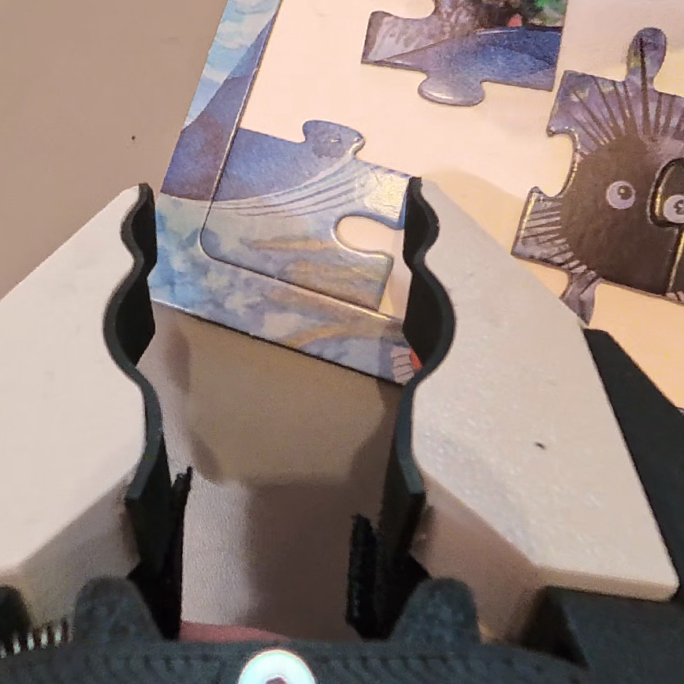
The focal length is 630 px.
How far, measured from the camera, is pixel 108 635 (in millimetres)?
58

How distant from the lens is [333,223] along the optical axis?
15.3cm

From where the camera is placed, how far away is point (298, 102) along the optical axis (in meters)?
0.15

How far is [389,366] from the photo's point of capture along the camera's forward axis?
0.502 feet

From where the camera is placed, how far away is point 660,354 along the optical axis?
0.15 m

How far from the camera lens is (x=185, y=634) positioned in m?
0.15

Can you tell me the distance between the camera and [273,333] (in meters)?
0.15

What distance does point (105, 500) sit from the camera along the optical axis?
0.07 m

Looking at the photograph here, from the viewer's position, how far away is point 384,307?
0.15 metres
